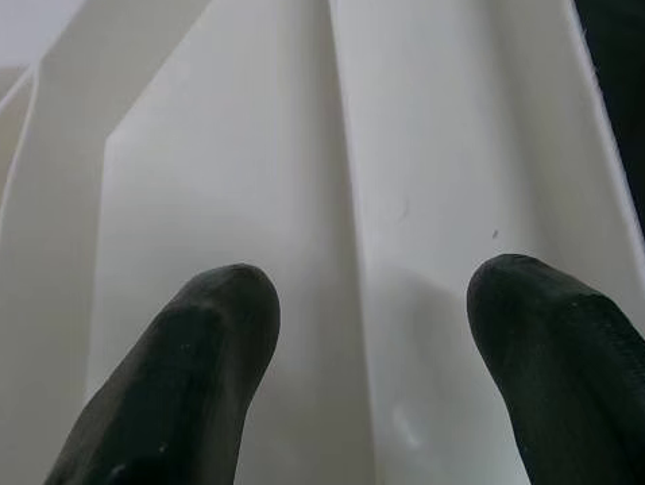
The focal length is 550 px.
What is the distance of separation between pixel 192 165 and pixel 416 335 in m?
0.079

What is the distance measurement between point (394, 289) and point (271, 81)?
7.3cm

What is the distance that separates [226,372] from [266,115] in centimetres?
10.1

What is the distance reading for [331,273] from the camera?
0.135 meters

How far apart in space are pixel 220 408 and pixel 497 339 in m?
0.047

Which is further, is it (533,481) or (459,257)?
(459,257)

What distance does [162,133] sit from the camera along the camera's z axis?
0.160m

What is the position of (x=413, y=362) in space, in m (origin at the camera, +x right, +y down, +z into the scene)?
(0.019, 0.025, 0.116)

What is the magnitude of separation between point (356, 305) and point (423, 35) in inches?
3.15

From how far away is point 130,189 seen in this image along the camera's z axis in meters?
0.155

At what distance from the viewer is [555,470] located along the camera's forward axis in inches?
2.92

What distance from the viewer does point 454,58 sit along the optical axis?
0.494 ft

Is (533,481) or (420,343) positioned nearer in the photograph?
(533,481)

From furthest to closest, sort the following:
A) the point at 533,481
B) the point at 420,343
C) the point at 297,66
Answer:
the point at 297,66 → the point at 420,343 → the point at 533,481

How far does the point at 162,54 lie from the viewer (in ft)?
0.551

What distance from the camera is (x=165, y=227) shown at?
5.89 inches

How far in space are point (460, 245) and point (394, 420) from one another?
0.147 ft

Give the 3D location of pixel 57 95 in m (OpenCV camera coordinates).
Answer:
(-0.070, -0.039, 0.145)

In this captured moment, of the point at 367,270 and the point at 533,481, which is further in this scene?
the point at 367,270

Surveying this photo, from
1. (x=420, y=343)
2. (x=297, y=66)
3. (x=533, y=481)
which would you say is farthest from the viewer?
(x=297, y=66)

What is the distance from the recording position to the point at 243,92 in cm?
16.0

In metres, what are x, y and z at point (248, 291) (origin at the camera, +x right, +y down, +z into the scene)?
(-0.012, 0.008, 0.089)

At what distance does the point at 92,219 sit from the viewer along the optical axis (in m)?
0.148
